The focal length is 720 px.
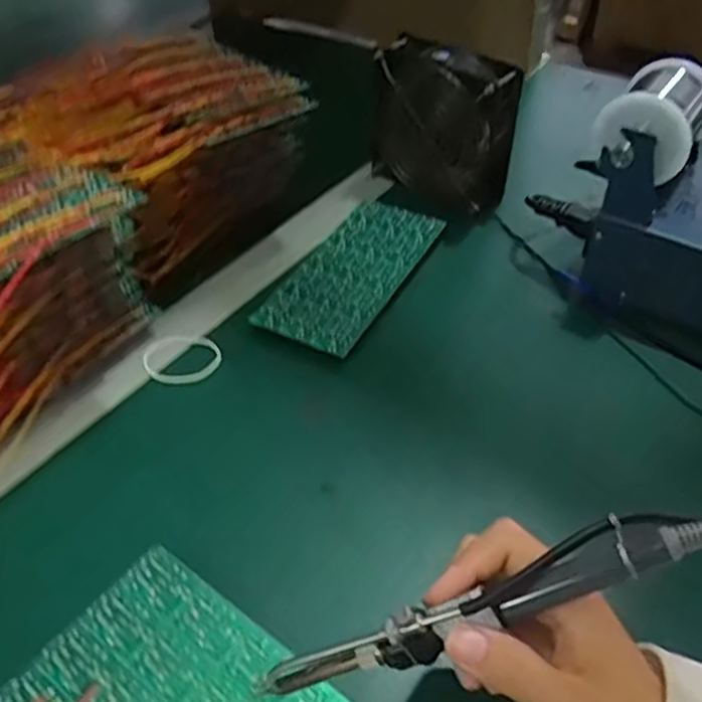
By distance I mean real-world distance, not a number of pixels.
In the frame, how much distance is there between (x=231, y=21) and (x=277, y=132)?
1.605 feet

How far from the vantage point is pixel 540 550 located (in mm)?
286

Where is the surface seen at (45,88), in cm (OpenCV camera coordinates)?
(-22.3, -19.2, 52.4)

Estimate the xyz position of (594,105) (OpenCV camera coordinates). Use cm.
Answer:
(23.5, -23.7, 69.2)

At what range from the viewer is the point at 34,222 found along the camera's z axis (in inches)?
15.10

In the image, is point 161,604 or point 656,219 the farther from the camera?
point 656,219

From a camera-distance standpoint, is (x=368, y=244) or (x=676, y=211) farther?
(x=368, y=244)

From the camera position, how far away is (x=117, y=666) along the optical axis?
13.22 inches

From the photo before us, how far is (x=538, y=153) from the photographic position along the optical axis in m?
0.847

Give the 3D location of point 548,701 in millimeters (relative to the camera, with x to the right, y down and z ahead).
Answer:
(73, 129, 264)

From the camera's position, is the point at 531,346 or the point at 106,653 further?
the point at 531,346

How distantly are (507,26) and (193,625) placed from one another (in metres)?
0.648

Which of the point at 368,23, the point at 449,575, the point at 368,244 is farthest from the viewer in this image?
the point at 368,23

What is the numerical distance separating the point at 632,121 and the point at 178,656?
418 mm

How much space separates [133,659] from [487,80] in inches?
17.46

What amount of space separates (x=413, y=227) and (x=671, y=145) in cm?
19.6

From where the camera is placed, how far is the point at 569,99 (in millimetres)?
730

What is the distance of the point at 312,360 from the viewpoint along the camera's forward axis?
19.21 inches

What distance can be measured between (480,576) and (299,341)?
0.242 metres

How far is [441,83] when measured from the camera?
21.39 inches

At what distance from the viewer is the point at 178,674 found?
1.091 ft

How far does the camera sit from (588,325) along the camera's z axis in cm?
50.5

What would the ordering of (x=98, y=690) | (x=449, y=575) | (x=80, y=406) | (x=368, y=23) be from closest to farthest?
(x=449, y=575) → (x=98, y=690) → (x=80, y=406) → (x=368, y=23)
